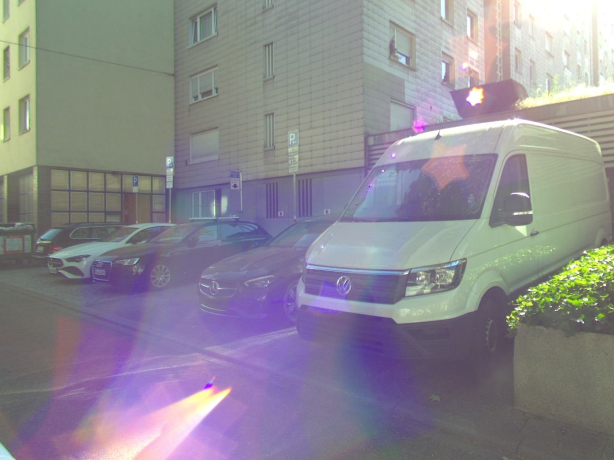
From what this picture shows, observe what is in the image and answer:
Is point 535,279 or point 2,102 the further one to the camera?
point 2,102

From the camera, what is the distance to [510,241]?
4310mm

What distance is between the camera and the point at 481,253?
388cm

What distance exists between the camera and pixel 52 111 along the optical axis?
19.3 metres

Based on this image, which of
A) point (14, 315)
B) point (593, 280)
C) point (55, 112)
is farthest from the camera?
point (55, 112)

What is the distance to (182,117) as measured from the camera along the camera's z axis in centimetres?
2257

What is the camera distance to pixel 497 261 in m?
4.09

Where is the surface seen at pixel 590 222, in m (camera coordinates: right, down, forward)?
(4.18, -0.11, 6.38)

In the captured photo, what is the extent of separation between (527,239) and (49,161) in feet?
64.7

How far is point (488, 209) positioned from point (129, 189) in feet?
67.4

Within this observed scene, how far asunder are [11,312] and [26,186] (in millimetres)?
15462

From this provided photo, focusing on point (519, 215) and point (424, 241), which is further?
point (519, 215)

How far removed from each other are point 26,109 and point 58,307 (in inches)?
615

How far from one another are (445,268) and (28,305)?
27.8 feet

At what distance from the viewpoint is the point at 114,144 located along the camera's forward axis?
2116 cm

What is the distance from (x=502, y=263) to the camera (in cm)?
415

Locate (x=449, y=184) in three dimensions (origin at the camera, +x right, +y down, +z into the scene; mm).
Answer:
(1743, -536, 5384)

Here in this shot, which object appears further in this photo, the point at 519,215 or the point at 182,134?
the point at 182,134

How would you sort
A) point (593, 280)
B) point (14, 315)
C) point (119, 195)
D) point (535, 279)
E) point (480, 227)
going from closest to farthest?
1. point (593, 280)
2. point (480, 227)
3. point (535, 279)
4. point (14, 315)
5. point (119, 195)

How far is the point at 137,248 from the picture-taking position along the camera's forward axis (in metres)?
10.4

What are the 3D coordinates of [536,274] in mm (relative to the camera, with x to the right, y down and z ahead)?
(2532, 471, 4826)

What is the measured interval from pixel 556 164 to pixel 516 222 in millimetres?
1864

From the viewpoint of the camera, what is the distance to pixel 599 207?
22.5 feet
